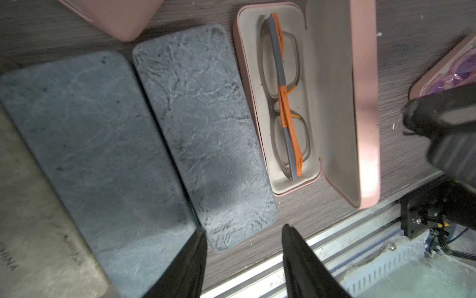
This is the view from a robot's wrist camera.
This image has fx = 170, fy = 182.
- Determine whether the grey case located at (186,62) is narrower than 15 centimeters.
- Yes.
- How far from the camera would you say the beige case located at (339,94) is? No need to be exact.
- Its depth is about 12 centimeters.
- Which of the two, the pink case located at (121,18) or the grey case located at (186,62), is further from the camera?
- That's the grey case.
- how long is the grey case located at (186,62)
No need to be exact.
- Best guess, 15 centimeters.
